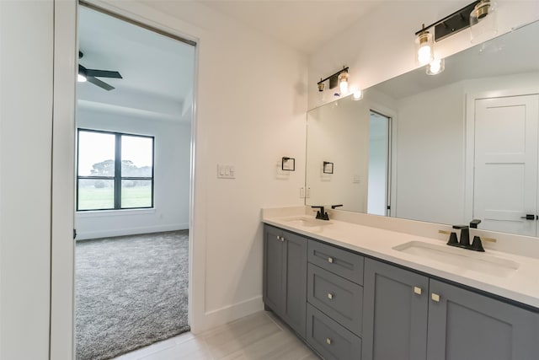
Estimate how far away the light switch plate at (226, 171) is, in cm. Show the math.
Endpoints: (216, 171), (235, 171)
Real size ≈ 15.4 cm
Size in the image = 235 - 216 = 19 px
Focal length ≈ 210 px
Depth = focal length · real size / size in the image = 210 · 15.4 / 19 = 170.2 cm
